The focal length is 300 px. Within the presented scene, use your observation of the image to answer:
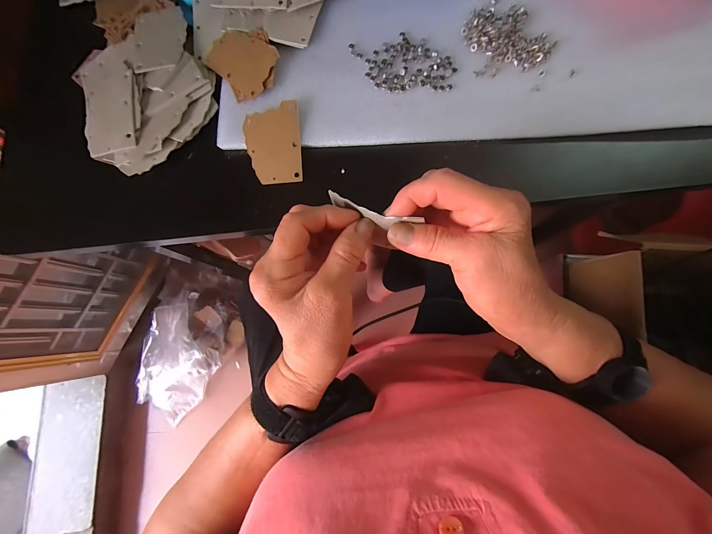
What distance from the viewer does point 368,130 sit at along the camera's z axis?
0.968ft

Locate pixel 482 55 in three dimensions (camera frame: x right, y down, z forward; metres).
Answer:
(0.125, -0.209, 0.296)

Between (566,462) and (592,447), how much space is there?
0.023 metres

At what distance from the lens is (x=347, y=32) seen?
312mm

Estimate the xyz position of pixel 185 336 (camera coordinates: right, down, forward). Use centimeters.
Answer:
(-53.3, 21.8, 93.6)

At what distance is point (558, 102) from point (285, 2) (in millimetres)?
290

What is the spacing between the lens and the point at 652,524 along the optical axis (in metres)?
0.146

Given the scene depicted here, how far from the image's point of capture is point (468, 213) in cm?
19.3

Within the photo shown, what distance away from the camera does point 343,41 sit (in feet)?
1.019

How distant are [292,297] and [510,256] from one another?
0.450 ft

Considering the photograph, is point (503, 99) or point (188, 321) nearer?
point (503, 99)

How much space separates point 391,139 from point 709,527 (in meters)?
0.320

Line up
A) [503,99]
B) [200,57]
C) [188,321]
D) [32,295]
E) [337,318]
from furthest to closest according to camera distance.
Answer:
[188,321] → [32,295] → [200,57] → [503,99] → [337,318]

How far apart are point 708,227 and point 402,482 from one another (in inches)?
28.55

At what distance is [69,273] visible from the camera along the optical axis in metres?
0.733

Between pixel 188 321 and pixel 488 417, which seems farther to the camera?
pixel 188 321

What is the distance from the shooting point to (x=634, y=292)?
1.312 ft

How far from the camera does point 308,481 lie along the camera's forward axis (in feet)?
0.650

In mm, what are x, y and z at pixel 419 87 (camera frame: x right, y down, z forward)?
(63, -176, 295)

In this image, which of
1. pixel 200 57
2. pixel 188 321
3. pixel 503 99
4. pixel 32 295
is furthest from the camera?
pixel 188 321

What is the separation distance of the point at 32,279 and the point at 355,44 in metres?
0.789

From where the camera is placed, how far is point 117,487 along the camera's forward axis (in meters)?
0.924

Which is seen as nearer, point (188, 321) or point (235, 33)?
point (235, 33)
